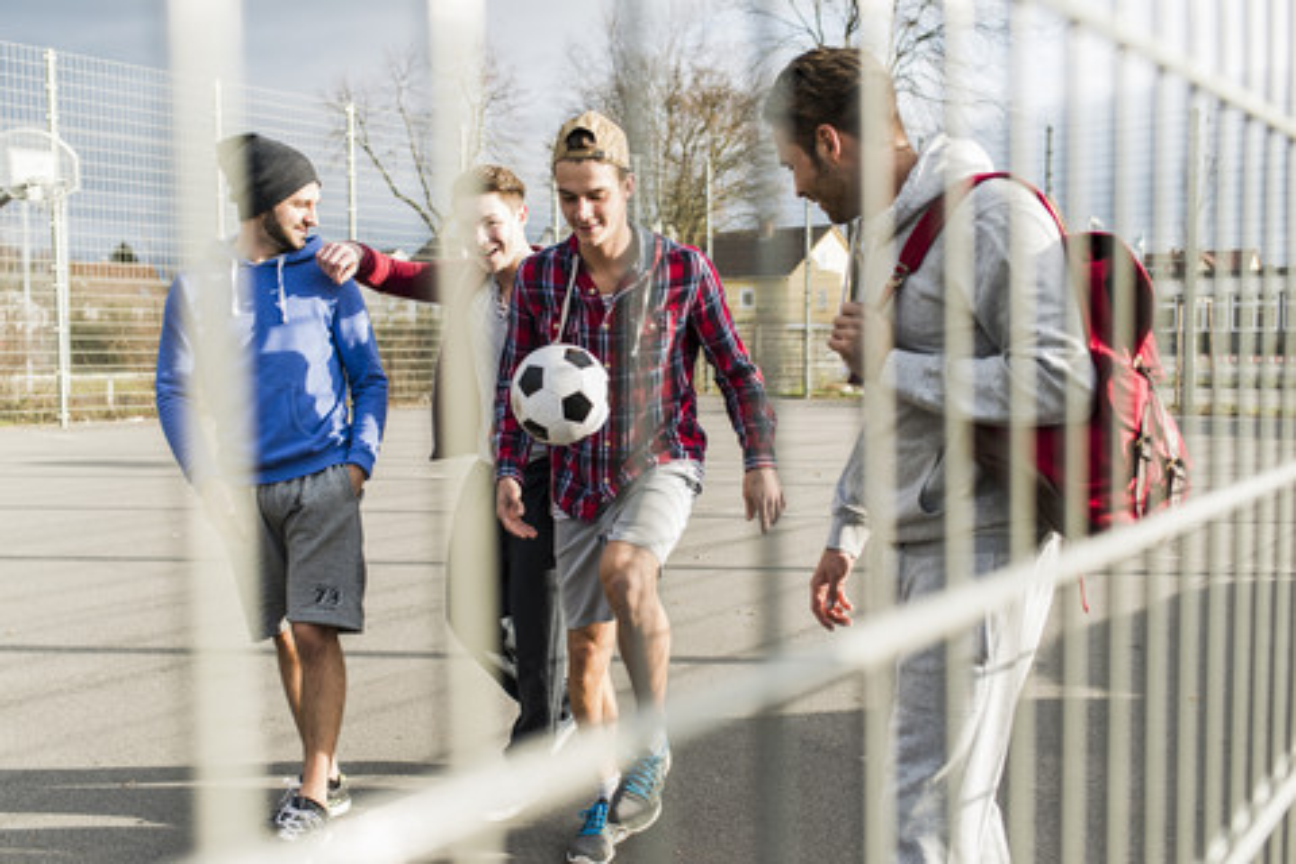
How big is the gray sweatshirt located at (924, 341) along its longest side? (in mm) 643 mm.
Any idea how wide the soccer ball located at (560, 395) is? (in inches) 8.6 in.
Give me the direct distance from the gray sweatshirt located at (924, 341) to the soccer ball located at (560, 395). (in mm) 1177 mm.
